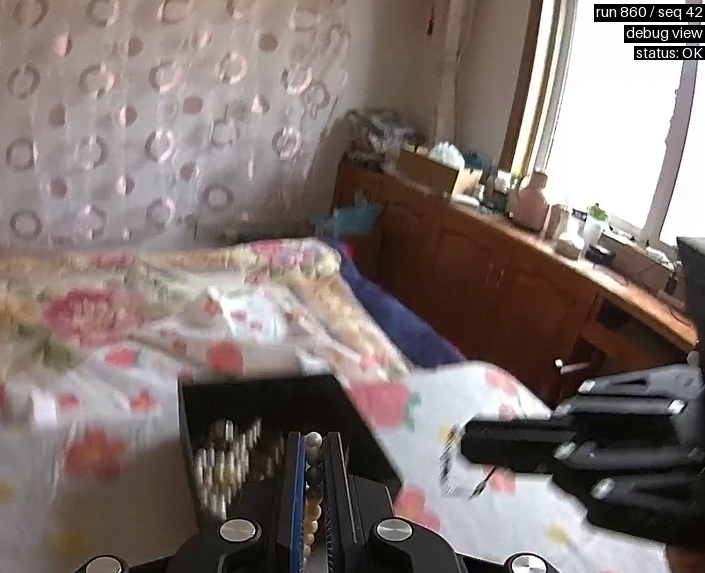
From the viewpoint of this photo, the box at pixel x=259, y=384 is 0.32 m away.
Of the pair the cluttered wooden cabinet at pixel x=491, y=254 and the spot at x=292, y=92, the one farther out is the spot at x=292, y=92.
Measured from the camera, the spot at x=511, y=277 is 1.50 m away.
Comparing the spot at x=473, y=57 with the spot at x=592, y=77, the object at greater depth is the spot at x=473, y=57.
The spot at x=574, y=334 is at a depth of 1.30 m.
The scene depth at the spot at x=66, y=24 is 1.25 m.
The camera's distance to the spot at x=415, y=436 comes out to 0.38 m.
